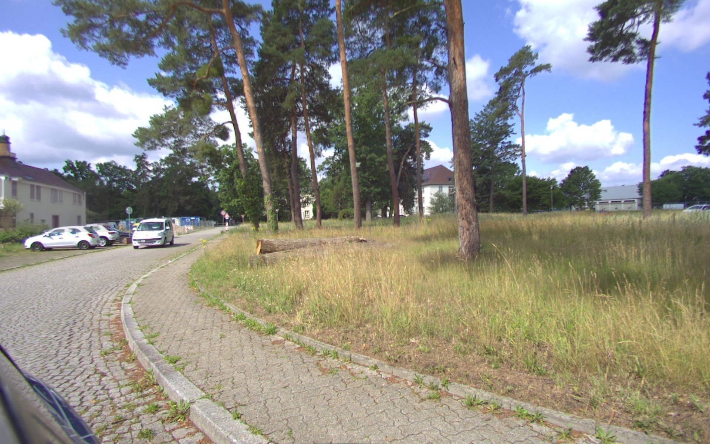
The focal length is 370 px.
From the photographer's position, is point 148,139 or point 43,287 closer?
point 43,287

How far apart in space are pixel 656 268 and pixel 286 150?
35118 millimetres

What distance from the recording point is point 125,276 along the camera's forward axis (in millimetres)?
11133

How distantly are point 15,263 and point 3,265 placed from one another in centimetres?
51

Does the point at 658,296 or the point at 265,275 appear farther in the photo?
the point at 265,275

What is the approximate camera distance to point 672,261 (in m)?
5.95

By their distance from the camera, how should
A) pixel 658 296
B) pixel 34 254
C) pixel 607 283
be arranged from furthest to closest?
pixel 34 254 > pixel 607 283 > pixel 658 296

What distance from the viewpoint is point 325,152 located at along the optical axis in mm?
34817

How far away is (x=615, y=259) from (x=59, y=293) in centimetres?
1115

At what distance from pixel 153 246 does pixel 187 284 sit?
1626cm

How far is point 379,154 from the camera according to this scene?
63522mm

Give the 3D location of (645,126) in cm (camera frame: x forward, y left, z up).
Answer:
(2566, -2057, 636)

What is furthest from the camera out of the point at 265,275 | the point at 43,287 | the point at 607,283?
the point at 43,287

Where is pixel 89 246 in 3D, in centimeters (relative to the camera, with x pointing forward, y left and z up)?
(2418, 1704, -166)

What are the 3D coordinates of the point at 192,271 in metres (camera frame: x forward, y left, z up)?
(11.06, 4.72, -1.47)

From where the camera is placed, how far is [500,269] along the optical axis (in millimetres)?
6155

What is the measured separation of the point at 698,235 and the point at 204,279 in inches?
484

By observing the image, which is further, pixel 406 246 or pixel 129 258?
pixel 129 258

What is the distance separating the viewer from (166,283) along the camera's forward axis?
902cm

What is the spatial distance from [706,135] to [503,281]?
37.6 metres

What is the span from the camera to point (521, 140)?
4878 centimetres

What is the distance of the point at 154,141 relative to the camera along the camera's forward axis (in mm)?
25932

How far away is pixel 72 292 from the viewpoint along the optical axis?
8513 millimetres
